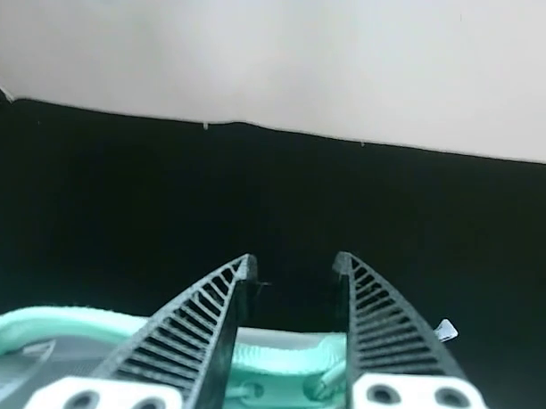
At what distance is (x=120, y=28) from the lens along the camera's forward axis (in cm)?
40.6

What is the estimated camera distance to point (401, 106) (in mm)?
355

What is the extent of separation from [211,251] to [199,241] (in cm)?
1.8

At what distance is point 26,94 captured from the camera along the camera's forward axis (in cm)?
58.9

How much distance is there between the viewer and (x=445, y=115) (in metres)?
0.34

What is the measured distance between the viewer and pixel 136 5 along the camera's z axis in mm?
370

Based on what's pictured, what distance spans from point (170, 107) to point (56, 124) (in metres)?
0.18

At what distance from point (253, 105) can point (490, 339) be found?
0.31 m

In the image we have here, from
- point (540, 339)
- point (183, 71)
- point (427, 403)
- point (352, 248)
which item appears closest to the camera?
point (427, 403)

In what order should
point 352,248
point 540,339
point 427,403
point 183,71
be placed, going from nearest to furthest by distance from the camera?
point 427,403, point 540,339, point 352,248, point 183,71

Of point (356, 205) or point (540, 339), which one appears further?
point (356, 205)

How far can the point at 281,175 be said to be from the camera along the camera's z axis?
415mm

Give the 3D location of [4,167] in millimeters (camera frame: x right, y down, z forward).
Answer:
(-340, -48, 522)

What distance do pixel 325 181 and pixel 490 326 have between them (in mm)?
189

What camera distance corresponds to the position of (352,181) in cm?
39.2

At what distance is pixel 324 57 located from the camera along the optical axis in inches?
13.37

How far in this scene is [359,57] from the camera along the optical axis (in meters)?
0.33

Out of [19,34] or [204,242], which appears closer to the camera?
[204,242]

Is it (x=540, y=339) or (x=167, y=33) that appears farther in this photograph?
(x=167, y=33)

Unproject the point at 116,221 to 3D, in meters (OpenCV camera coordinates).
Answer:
(-0.163, 0.018, 0.426)

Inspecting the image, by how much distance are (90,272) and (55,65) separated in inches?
10.84

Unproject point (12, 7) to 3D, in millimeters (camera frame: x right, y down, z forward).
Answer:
(-279, -211, 437)

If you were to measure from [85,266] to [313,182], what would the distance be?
23.9 cm
